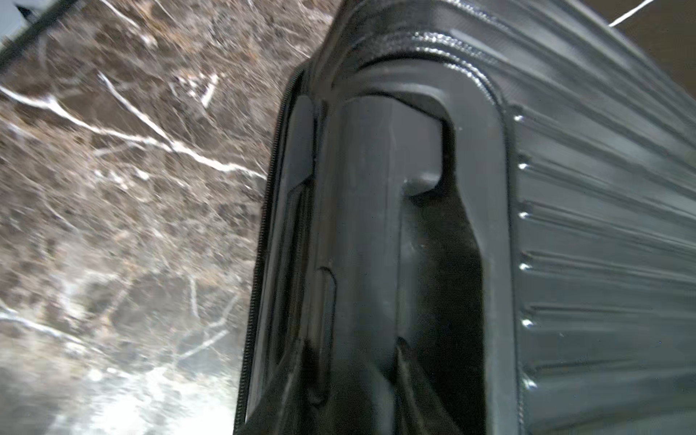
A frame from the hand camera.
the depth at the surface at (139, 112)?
240 millimeters
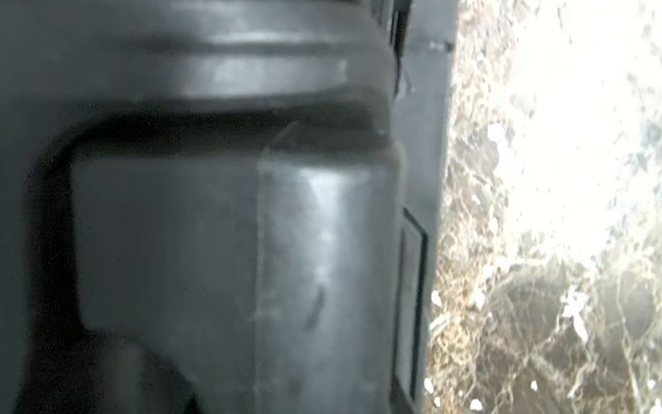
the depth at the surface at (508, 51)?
258 millimeters
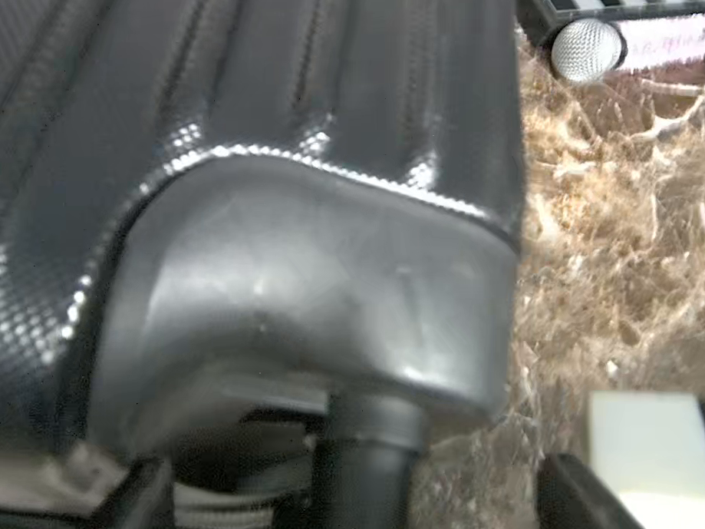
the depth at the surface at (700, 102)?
504 millimeters
